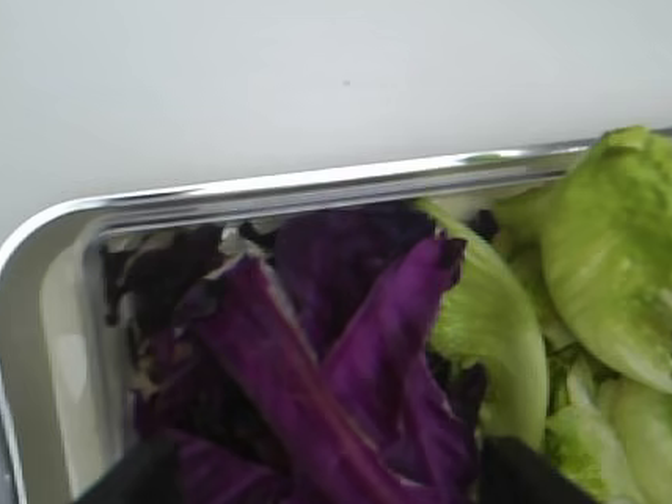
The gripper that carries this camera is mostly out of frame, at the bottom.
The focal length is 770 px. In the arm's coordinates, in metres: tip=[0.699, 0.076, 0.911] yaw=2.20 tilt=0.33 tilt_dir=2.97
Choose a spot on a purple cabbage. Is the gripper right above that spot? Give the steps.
Purple cabbage: pixel (325, 369)
Going straight down, the gripper lands at: (257, 387)
Error right in the picture ≈ 0.018 m
Error up in the picture ≈ 0.003 m
Picture right, in the arm's axes = (cos(yaw), sin(yaw)) = (cos(2.20), sin(2.20)) = (-0.589, 0.808)
Picture up, in the arm's axes = (-sin(yaw), cos(yaw)) = (-0.808, -0.589)
Move = error right × picture right + error up × picture up = 0.018 × (-0.589, 0.808) + 0.003 × (-0.808, -0.589) = (-0.013, 0.013) m
Goal = tip + move = (0.699, 0.076) + (-0.013, 0.013) = (0.686, 0.089) m
Distance to move = √((-0.013)² + 0.013²) = 0.018 m
Lined up (within 0.02 m)? 0.018 < 0.02, so yes
